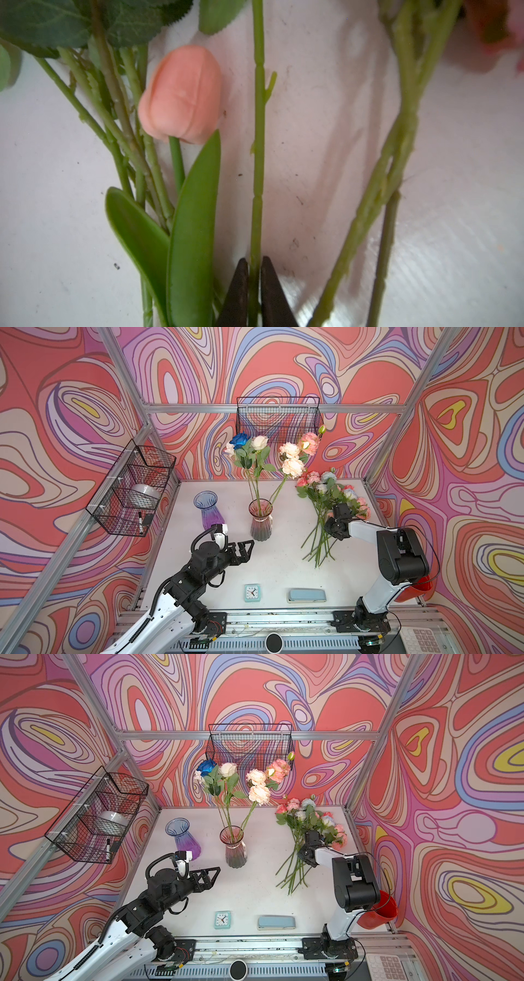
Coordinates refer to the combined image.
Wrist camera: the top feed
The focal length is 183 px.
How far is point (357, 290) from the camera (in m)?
0.086
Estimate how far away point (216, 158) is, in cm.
8.5
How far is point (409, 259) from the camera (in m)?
0.079
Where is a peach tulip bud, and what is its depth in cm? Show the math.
Position in the image: (181, 96)
Edges: (177, 137), (182, 46)
Span in the image = sqrt((182 - 177)^2 + (137 - 46)^2) = 91 px
True span ≈ 3.8 cm
Distance from the camera = focal length * true span / span in the image = 183 * 3.8 / 91 = 7.6 cm
